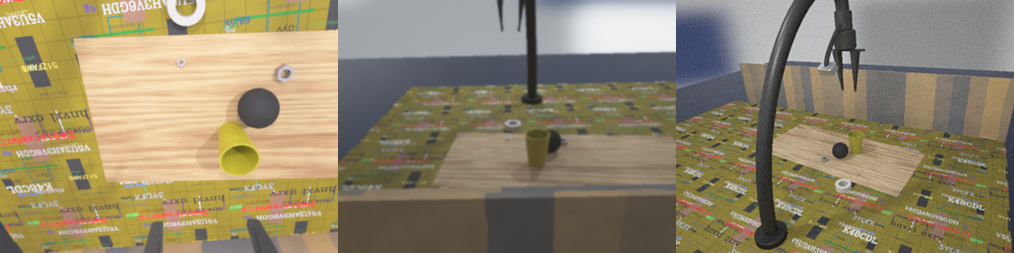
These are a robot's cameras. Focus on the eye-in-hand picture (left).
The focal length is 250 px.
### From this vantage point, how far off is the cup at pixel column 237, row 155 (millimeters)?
457

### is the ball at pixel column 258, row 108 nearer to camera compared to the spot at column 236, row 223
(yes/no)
Yes.

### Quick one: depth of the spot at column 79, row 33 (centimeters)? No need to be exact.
40

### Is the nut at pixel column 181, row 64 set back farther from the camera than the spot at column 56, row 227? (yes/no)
No.

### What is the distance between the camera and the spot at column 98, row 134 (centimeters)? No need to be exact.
50

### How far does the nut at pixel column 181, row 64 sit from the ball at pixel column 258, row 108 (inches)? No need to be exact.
6

